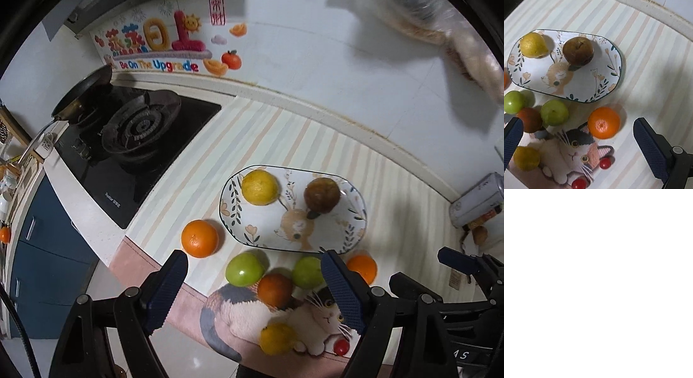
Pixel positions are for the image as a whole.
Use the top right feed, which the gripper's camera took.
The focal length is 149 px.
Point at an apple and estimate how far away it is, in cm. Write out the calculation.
Pixel: (578, 51)
Edge pixels: (573, 37), (583, 66)
Span in the image = √((583 − 573)² + (66 − 37)²) = 31 px
Physical span ≈ 6.3 cm
Depth = focal length × physical span ÷ span in the image = 149 × 6.3 ÷ 31 = 30.3 cm
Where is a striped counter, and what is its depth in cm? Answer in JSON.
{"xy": [662, 68], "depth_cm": 31.5}
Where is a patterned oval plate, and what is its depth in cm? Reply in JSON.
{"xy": [603, 80], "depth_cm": 31.9}
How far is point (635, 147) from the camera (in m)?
0.274
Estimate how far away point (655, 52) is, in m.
0.329
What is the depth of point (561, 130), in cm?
30.9
